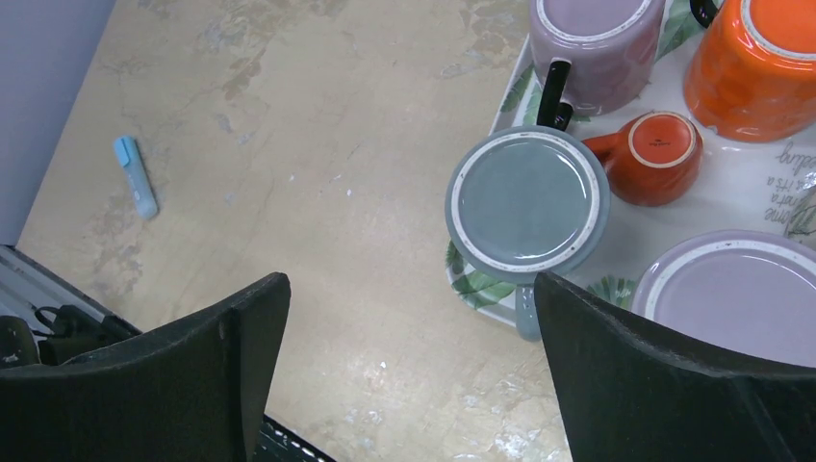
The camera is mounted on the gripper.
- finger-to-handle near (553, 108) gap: 201 millimeters
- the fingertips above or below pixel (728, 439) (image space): above
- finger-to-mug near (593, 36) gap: 210 millimeters
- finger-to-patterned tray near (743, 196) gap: 274 millimeters
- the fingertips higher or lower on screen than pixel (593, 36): lower
